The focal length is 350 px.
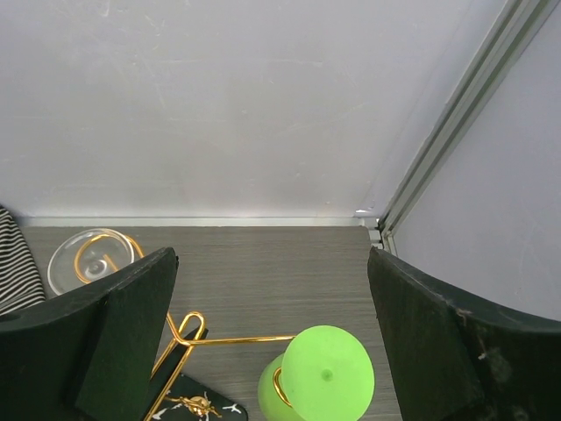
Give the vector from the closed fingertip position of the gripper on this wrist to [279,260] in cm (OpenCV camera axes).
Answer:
(0.9, 6.5, 47.6)

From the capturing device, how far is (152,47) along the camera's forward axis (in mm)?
384

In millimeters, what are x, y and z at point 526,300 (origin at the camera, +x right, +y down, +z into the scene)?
(269, 92, 366)

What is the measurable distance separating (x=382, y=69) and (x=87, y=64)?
351 mm

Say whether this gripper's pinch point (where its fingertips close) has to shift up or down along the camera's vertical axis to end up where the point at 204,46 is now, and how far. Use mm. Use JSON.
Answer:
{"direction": "up", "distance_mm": 207}

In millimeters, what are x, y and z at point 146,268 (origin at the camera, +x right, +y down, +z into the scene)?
(-44, 18, 116)

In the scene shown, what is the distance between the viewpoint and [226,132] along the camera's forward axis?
1.626 ft

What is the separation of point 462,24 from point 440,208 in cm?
26.1

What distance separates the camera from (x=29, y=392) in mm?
64

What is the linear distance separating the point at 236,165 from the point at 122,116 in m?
0.180

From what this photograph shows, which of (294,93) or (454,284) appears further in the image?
(454,284)

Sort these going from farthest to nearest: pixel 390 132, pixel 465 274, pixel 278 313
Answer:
pixel 278 313 > pixel 390 132 > pixel 465 274

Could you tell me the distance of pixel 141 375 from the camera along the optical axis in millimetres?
111

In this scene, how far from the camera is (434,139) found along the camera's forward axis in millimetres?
501

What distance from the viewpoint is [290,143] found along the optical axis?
0.519m

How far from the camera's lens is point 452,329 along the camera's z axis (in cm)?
7.8

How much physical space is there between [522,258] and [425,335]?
0.361 m

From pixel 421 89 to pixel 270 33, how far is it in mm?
208

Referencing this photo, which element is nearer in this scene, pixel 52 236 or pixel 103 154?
pixel 103 154

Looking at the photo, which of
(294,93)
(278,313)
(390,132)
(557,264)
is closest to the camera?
(557,264)

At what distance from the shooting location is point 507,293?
393mm

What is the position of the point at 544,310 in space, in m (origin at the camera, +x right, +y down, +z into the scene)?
(0.271, 0.096, 0.343)

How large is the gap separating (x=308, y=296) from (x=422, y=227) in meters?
0.227

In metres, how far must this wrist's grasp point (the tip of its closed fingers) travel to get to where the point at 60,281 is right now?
0.229

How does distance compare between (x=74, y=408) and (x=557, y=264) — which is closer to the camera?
(x=74, y=408)

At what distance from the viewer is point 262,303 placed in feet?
1.903

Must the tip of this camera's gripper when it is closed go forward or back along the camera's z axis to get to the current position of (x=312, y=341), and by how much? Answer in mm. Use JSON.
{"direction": "forward", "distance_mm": 132}
